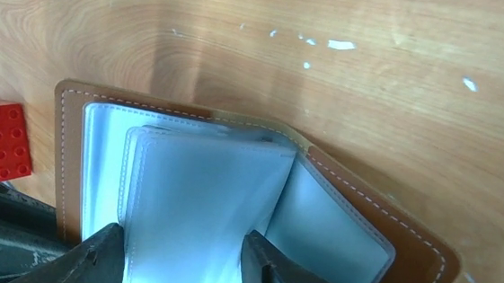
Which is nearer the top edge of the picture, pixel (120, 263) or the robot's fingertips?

The robot's fingertips.

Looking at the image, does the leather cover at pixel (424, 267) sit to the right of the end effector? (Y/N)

Y.

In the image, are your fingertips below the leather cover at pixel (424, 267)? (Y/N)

N.

